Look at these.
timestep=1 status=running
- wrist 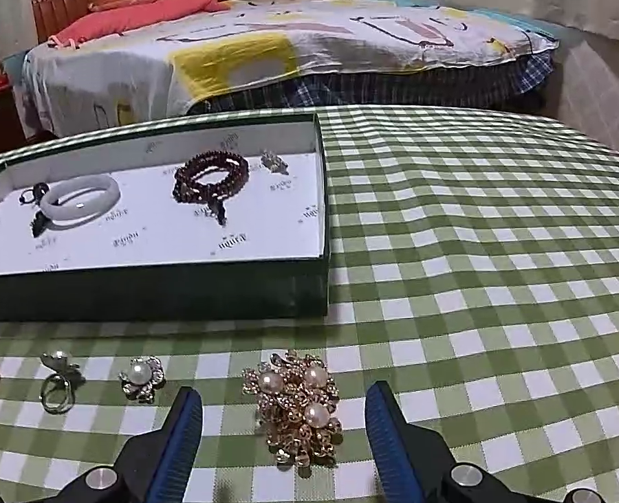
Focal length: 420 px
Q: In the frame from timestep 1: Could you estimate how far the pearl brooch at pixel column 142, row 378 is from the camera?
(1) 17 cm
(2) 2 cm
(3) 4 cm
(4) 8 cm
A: (1)
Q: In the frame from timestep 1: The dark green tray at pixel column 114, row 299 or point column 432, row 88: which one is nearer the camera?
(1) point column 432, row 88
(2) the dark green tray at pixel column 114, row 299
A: (2)
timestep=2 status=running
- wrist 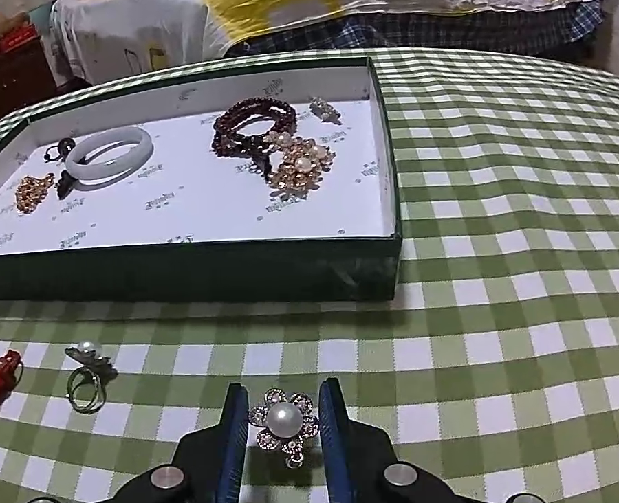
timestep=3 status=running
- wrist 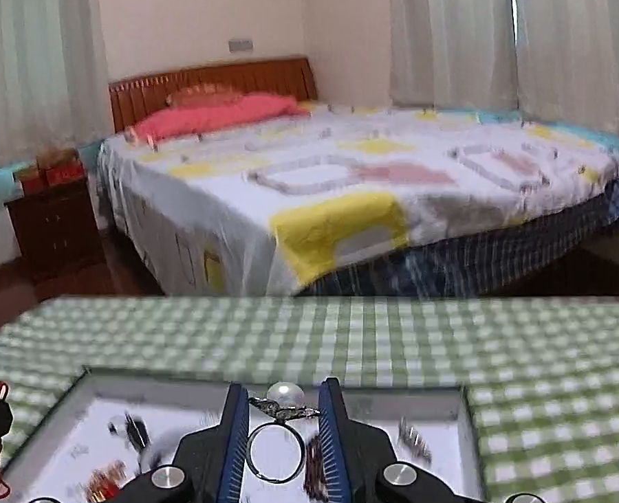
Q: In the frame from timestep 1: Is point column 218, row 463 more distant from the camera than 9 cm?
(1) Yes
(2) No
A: (1)
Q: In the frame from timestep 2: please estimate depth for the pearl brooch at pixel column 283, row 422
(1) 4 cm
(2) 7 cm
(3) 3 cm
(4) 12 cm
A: (4)
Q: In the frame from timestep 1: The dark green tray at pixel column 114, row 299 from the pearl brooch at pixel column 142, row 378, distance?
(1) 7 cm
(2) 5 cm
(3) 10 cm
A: (2)
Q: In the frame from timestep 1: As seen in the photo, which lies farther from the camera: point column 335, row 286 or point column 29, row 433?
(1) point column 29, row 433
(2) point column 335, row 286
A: (2)
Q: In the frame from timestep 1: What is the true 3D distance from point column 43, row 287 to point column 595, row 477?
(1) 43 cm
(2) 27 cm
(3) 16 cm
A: (2)
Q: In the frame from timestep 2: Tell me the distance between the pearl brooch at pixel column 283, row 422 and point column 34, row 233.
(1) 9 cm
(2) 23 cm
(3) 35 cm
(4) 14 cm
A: (2)
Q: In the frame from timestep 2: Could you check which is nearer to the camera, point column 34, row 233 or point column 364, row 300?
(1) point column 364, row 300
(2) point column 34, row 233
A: (1)
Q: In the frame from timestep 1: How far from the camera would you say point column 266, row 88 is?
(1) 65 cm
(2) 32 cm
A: (1)
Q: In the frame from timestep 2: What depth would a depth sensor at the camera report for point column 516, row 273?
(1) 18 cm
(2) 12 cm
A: (1)
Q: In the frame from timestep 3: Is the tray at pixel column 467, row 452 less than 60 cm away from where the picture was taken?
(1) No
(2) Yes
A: (2)
